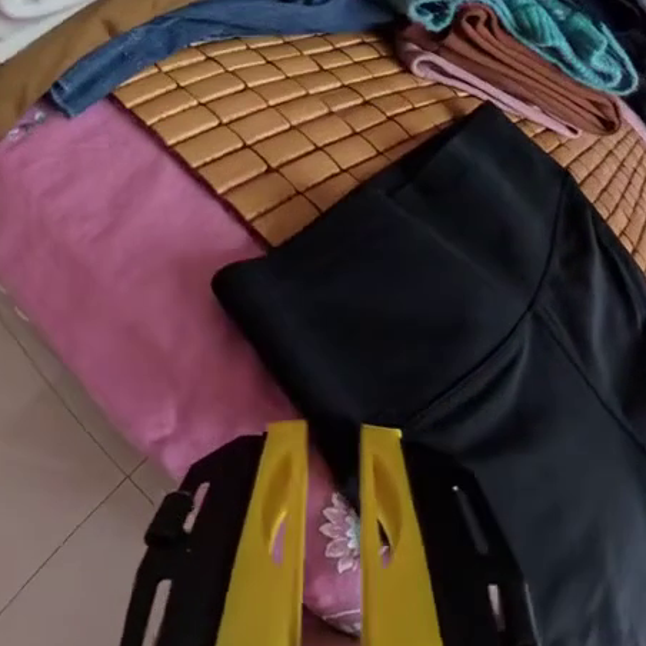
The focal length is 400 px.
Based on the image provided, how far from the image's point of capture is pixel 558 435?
0.229 m

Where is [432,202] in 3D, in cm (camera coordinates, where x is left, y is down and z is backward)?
(-7.4, -8.7, -27.5)

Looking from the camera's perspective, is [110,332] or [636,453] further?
[636,453]

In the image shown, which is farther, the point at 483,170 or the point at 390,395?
the point at 483,170

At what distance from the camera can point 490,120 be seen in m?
0.335

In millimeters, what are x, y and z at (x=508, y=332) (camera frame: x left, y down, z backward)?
(-116, 2, -239)

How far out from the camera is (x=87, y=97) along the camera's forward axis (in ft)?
0.732

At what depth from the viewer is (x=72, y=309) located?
19.5 centimetres

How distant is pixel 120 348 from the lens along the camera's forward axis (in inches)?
7.59

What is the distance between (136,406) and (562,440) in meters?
0.259

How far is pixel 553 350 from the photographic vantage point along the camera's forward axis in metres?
0.257

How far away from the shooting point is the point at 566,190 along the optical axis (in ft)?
1.121

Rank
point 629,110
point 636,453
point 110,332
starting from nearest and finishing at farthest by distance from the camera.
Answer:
point 110,332 < point 636,453 < point 629,110

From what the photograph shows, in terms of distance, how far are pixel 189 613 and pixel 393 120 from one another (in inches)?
13.64

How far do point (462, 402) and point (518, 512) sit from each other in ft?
0.248

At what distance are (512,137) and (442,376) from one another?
264 millimetres

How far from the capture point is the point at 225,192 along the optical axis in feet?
0.752

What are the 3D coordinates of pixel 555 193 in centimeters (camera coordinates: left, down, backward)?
(-20.9, -13.0, -33.3)

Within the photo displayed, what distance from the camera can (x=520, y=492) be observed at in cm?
20.4

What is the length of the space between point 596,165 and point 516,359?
427 millimetres

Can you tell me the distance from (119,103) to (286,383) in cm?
22.1

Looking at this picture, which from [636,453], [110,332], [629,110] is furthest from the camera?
[629,110]
